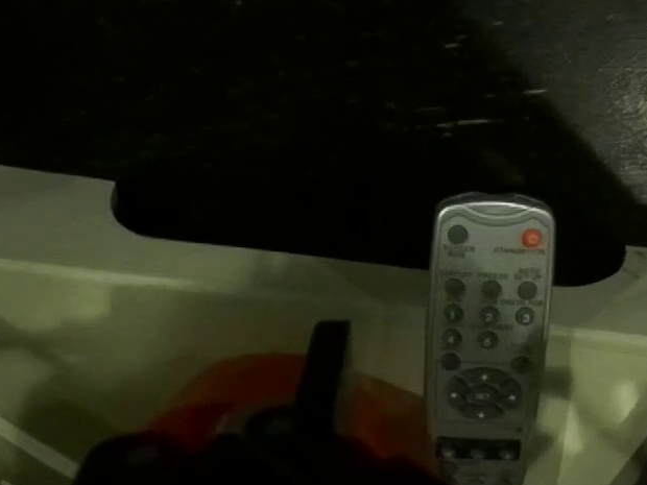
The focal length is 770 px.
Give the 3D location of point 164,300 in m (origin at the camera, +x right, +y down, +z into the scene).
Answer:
(-0.064, 0.024, 0.324)

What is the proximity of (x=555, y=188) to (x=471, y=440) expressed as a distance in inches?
5.38

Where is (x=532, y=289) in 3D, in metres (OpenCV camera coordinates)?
(0.080, 0.018, 0.284)

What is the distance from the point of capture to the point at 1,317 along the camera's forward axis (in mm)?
339

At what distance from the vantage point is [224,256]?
13.46 inches

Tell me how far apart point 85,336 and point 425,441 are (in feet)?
0.493

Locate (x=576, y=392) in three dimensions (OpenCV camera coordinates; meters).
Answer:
(0.110, 0.066, 0.322)

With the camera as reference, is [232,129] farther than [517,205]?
Yes

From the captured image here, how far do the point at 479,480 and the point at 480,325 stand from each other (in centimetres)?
7.4

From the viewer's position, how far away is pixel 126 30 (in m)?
0.363

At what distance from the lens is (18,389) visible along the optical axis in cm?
35.6

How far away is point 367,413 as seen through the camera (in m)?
0.312

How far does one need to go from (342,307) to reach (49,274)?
119mm

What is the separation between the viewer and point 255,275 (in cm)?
33.0

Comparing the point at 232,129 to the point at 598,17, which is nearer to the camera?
the point at 598,17

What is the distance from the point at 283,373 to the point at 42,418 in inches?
4.96

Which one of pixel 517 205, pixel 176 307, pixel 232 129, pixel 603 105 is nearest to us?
pixel 517 205

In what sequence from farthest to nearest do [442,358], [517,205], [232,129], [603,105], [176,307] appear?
[232,129]
[603,105]
[176,307]
[442,358]
[517,205]

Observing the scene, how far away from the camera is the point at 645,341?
1.011ft

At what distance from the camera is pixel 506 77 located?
0.349 m

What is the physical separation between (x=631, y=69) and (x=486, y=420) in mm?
173

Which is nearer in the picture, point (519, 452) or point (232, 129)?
point (519, 452)

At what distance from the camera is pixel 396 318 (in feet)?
1.035
